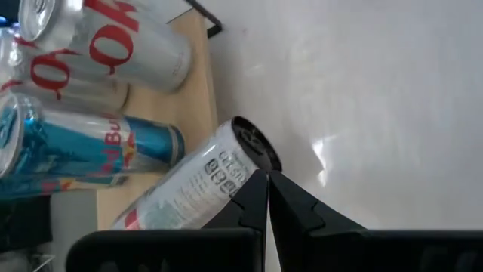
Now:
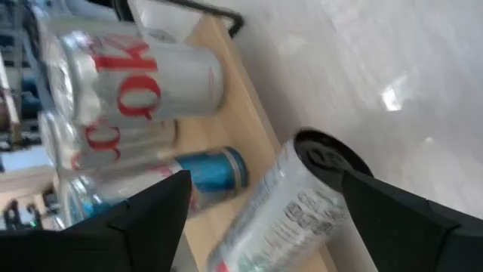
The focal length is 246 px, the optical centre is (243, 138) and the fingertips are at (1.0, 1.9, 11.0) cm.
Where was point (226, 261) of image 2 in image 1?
[139, 209]
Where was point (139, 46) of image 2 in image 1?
[128, 5]
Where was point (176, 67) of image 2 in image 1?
[154, 39]
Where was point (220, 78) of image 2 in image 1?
[187, 65]
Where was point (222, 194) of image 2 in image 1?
[155, 163]
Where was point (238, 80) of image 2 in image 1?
[202, 72]
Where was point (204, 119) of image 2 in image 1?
[157, 97]
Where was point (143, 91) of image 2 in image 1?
[117, 43]
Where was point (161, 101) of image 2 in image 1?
[129, 61]
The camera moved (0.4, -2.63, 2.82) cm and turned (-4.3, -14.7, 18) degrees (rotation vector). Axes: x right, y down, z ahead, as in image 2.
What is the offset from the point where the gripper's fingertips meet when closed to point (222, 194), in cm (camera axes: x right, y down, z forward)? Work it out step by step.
Same point in image 1: (155, 163)
Lens distortion: small
Without the rotation = (155, 163) rotated by (4.3, 14.7, -18) degrees = (229, 159)
Parallax in y = 159 - 194 = -35 px
Pixels from centre = 159 - 138 = 21 px
Depth = (focal length * move down - pixels from centre * move ahead) / parallax = (246 * (-2.63) - 21 * 2.82) / (-35) = (-646.98 - 59.22) / (-35) = -706.2 / (-35) = 20.2 cm
Right of the camera = (x - centre x) * depth / focal length = (222 - 243) * 20.2 / 246 = -1.7 cm
Down from the camera = (y - centre y) * depth / focal length = (194 - 138) * 20.2 / 246 = 4.6 cm
Offset = (right, down, depth) - fingertips = (-1.7, 4.6, 20.2) - (1.0, 1.9, 11.0) = (-2.7, 2.7, 9.2) cm
Is that point where the fingertips would close? no
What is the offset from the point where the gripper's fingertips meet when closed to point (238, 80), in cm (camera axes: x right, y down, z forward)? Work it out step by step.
Same point in image 1: (202, 72)
Lens distortion: small
Without the rotation = (202, 72) rotated by (4.3, 14.7, -18) degrees = (243, 60)
Parallax in y = 60 - 80 = -20 px
Pixels from centre = 60 - 138 = -78 px
Depth = (focal length * move down - pixels from centre * move ahead) / parallax = (246 * (-2.63) - (-78) * 2.82) / (-20) = (-646.98 - (-219.96)) / (-20) = -427.02 / (-20) = 21.4 cm
Right of the camera = (x - centre x) * depth / focal length = (238 - 243) * 21.4 / 246 = -0.4 cm
Down from the camera = (y - centre y) * depth / focal length = (80 - 138) * 21.4 / 246 = -5.0 cm
Offset = (right, down, depth) - fingertips = (-0.4, -5.0, 21.4) - (1.0, 1.9, 11.0) = (-1.4, -6.9, 10.4) cm
Is that point where the fingertips would close? no
